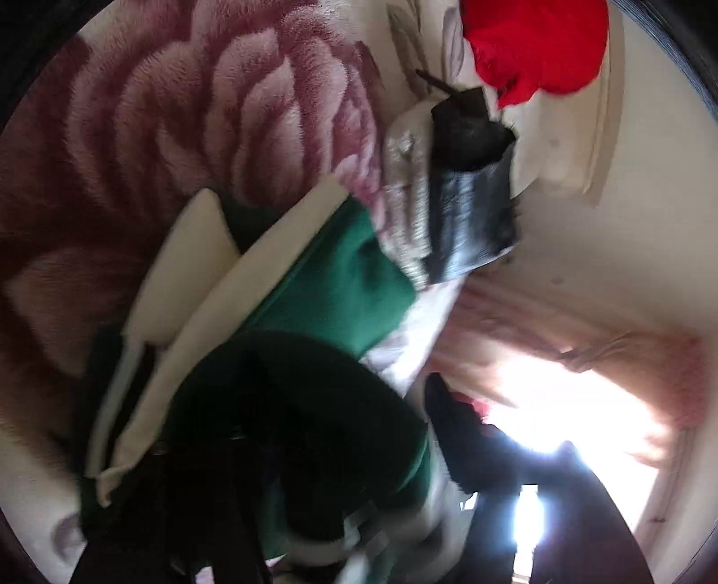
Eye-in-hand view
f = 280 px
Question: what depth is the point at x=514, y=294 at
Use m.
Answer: It's 1.651 meters away.

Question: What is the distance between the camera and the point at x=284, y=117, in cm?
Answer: About 15.2 centimeters.

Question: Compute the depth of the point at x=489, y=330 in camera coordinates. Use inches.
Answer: Depth: 62.7 inches.

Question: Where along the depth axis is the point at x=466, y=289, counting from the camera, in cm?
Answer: The camera is 177.4 centimeters from the point at x=466, y=289.

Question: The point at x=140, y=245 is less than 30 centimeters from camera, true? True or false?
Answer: True

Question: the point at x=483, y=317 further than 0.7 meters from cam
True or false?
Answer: True

